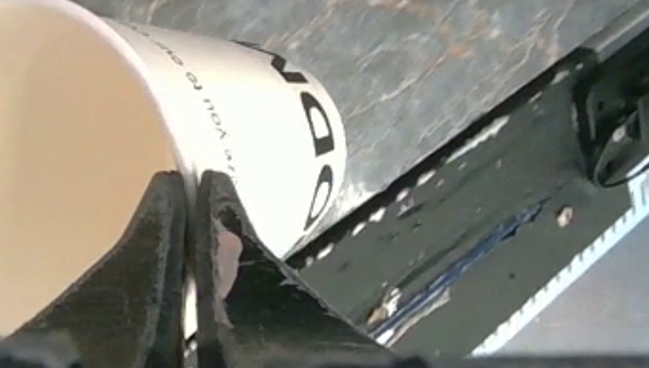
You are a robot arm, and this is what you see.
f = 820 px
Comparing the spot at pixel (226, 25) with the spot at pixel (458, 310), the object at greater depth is the spot at pixel (458, 310).
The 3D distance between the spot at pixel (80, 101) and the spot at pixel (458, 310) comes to 306 mm.
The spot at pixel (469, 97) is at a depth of 419 mm.
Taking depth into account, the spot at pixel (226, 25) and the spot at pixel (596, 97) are 245 mm apart.
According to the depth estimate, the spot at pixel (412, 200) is 413 mm from the camera.
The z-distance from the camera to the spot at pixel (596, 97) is 475 mm.
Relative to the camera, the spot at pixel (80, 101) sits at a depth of 185 mm.
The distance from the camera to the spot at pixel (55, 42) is 173 mm.
